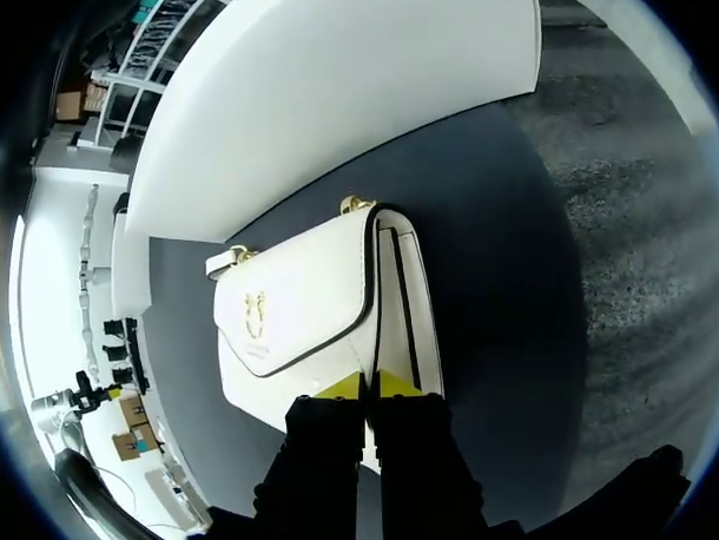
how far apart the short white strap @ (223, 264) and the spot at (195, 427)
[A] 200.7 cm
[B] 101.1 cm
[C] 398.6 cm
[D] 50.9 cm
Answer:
[D]
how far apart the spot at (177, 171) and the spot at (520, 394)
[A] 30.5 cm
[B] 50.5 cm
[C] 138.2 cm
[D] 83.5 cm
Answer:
[A]
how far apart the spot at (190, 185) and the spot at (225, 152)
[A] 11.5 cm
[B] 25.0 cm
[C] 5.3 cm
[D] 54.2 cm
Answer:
[C]
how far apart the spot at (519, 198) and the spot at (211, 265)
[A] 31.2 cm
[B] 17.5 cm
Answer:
[A]
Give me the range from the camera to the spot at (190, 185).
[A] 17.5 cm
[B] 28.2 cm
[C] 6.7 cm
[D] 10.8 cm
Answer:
[A]
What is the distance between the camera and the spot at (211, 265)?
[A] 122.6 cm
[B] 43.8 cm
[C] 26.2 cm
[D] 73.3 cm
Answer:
[C]
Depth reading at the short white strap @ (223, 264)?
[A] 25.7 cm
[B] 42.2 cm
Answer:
[A]
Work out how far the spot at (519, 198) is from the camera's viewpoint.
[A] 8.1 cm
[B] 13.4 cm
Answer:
[B]
